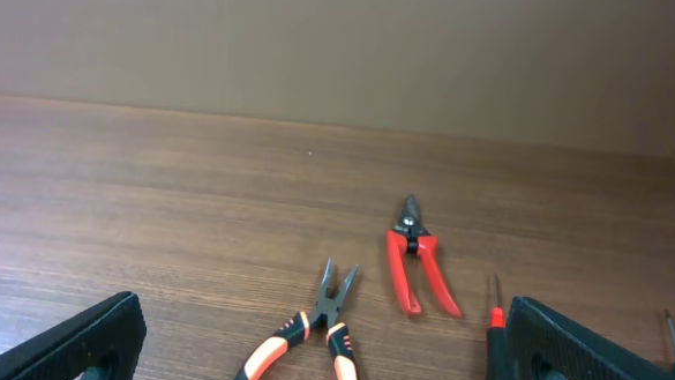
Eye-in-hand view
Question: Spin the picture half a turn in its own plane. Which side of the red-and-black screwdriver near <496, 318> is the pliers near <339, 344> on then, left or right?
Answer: right

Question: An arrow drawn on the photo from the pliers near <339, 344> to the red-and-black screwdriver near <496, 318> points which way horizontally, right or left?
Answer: right

